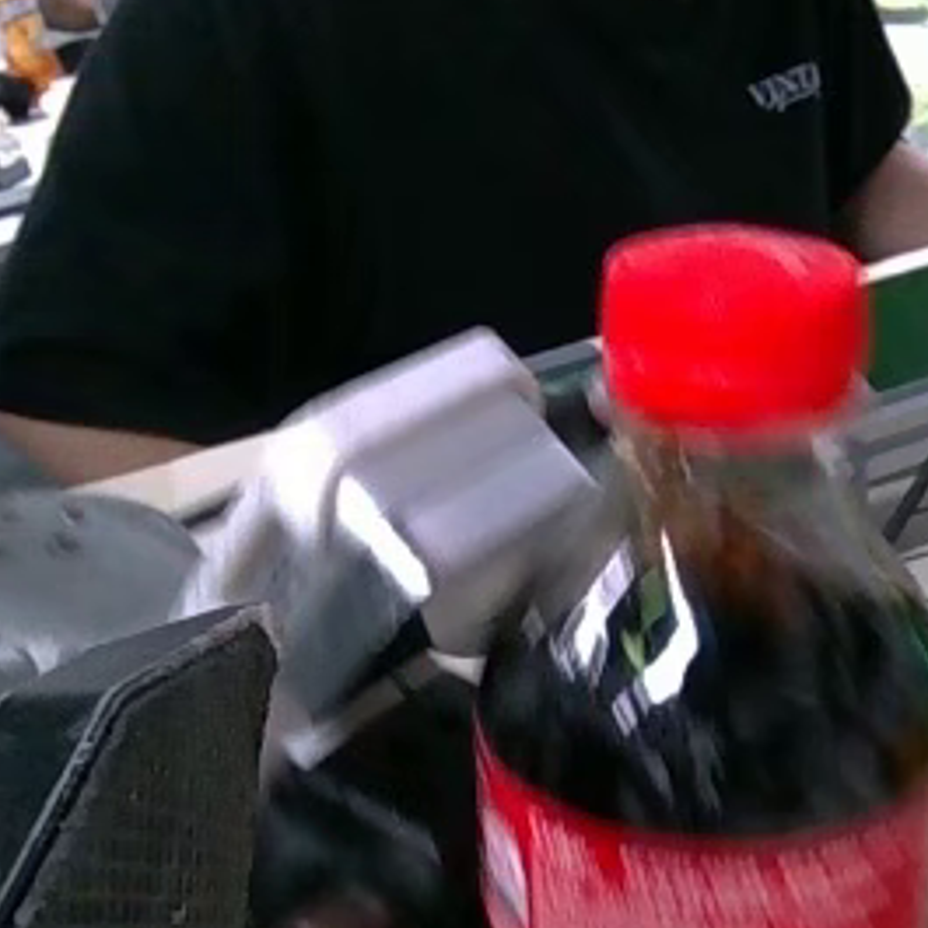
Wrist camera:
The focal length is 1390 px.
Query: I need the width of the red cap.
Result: roughly 3.2 cm
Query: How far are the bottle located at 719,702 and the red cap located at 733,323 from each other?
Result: roughly 4.5 cm
